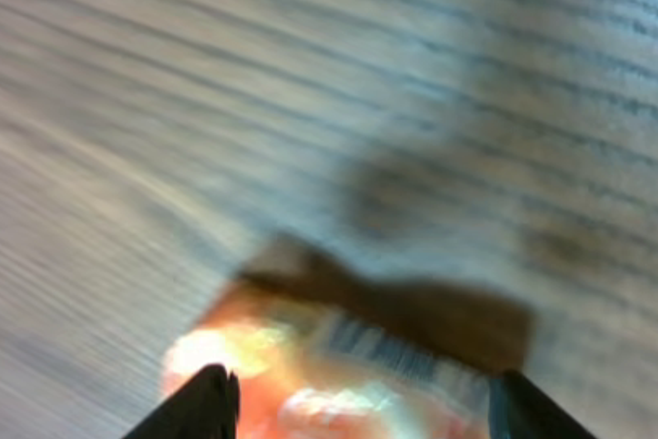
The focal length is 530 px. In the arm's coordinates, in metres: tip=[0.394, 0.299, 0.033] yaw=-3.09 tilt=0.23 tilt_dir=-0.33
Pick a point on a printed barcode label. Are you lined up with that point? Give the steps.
Printed barcode label: pixel (350, 340)
Where the gripper would land: (405, 302)
Offset right in the image ~ -0.012 m
Offset up in the image ~ -0.008 m
Image right, in the arm's axes = (cos(yaw), sin(yaw)) = (cos(-3.09), sin(-3.09)) = (-0.999, -0.052)
Image up, in the arm's axes = (-sin(yaw), cos(yaw)) = (0.052, -0.999)
Move = offset right * image right + offset up * image up = -0.012 * (-0.999, -0.052) + (-0.008) * (0.052, -0.999) = (0.012, 0.009) m
Target = tip + move = (0.394, 0.299) + (0.012, 0.009) = (0.406, 0.308) m
Length of the move = sqrt(0.012**2 + 0.009**2) = 0.015 m
Lined up (within 0.02 m)? 0.015 < 0.02, so yes
